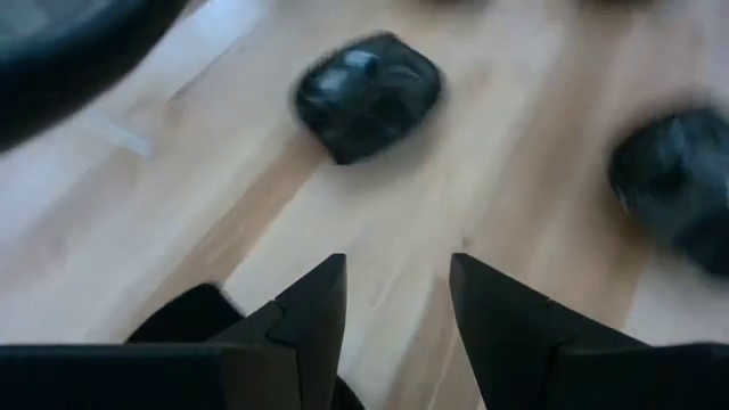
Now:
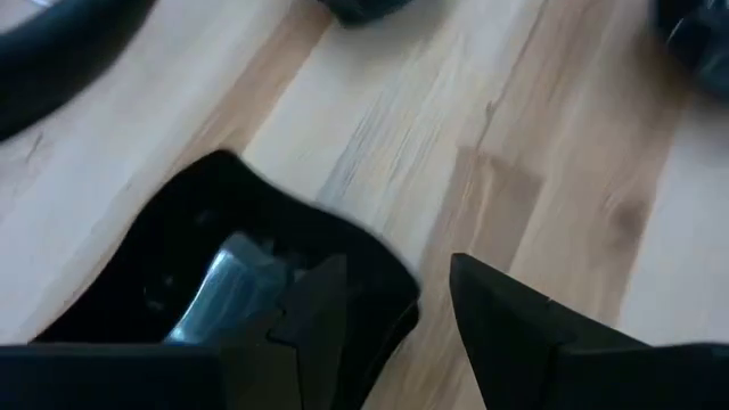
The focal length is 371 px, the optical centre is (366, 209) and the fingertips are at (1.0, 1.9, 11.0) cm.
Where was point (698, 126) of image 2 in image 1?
[662, 276]
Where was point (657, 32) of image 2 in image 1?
[615, 189]
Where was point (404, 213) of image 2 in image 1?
[378, 343]
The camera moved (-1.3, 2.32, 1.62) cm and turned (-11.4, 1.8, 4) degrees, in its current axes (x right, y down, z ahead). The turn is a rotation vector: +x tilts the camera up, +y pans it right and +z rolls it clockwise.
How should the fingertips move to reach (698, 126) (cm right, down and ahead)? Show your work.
Same point in image 1: (662, 276)
Lens distortion: small
With the camera's turn undone = (662, 276) rotated by (11.4, -1.8, -4) degrees = (642, 181)
Shift in x = 642 - 698 = -56 px
Pixels from centre = 642 - 366 = 276 px
Depth = (focal length * move right - pixels from centre * move ahead) / shift = (371 * (-1.3) - 276 * 1.62) / (-56) = (-482.3 - 447.12) / (-56) = -929.42 / (-56) = 16.6 cm
Right of the camera ~ 15.1 cm
Down from the camera ~ -3.7 cm
From the fingertips = (right, down, depth) - fingertips = (15.1, -3.7, 16.6) - (1.0, 1.9, 11.0) = (14.1, -5.6, 5.6) cm
Between the fingers? no
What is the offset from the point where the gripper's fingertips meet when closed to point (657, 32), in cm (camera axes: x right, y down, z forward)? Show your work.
Same point in image 1: (615, 189)
Lens distortion: small
With the camera's turn undone = (615, 189) rotated by (11.4, -1.8, -4) degrees = (602, 97)
Shift in y = 97 - 32 = 65 px
Pixels from centre = 97 - 209 = -112 px
Depth = (focal length * move down - pixels from centre * move ahead) / shift = (371 * 2.32 - (-112) * 1.62) / 65 = (860.72 - (-181.44)) / 65 = 1042.16 / 65 = 16.0 cm
Right of the camera ~ 12.8 cm
Down from the camera ~ -7.7 cm
From the fingertips = (right, down, depth) - fingertips = (12.8, -7.7, 16.0) - (1.0, 1.9, 11.0) = (11.8, -9.6, 5.0) cm
Between the fingers? no
